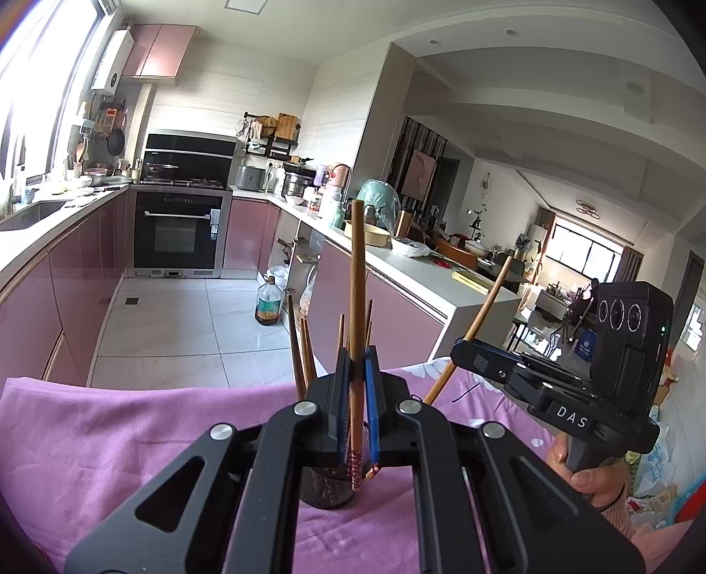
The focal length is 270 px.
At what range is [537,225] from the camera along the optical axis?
201.42 inches

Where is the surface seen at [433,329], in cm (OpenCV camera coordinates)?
(24.4, 13.9, 81.5)

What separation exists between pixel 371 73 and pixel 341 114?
1.387ft

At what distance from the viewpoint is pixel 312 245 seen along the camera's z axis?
5.315 ft

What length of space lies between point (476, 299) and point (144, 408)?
943 millimetres

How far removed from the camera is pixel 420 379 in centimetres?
51.6

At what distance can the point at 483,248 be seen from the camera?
221.7 centimetres

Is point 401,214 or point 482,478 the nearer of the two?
point 482,478

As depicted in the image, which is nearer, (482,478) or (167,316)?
(482,478)

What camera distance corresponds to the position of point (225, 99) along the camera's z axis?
192.1 centimetres

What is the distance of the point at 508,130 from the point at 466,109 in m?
0.91

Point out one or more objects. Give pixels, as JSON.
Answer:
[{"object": "chopstick", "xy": [356, 283]}]

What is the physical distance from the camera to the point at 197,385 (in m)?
1.12

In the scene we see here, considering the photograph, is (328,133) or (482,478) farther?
(328,133)

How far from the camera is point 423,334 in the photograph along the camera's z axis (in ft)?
2.77

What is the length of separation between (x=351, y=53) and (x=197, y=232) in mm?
2039

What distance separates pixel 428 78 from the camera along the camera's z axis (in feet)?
6.84

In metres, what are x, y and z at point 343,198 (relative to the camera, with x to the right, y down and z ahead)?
(-0.075, -0.579, 1.752)
